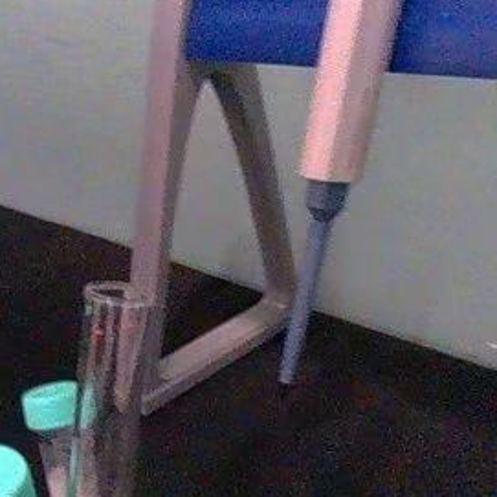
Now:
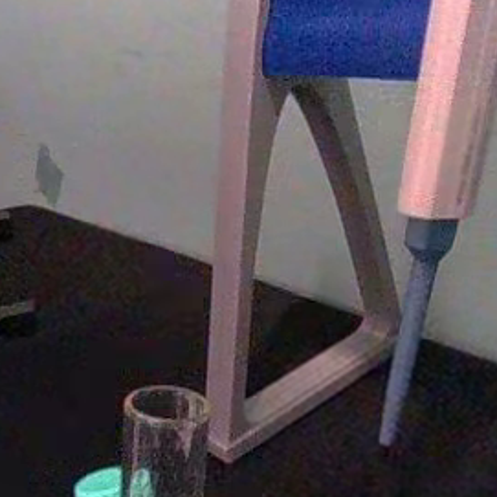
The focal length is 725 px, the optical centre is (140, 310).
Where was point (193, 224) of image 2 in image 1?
[109, 208]
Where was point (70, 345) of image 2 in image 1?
out of view
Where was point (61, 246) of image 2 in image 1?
out of view
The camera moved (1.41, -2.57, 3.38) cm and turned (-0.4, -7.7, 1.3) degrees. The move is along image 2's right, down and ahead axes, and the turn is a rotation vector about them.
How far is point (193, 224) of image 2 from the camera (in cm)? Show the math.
Same point in image 1: (109, 208)
Lens distortion: small
Corrected for the turn = (109, 208) rotated by (0.4, 7.7, -1.3) degrees = (204, 202)
Parallax in y = 202 - 224 = -22 px
Pixels from centre = 202 - 310 = -108 px
Depth = (focal length * move down - pixels from centre * move ahead) / parallax = (725 * (-2.57) - (-108) * 3.38) / (-22) = (-1863.25 - (-365.04)) / (-22) = -1498.21 / (-22) = 68.1 cm
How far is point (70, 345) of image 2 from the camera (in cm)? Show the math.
Same point in image 1: out of view, so can't triangulate
Depth ≈ 56.1 cm
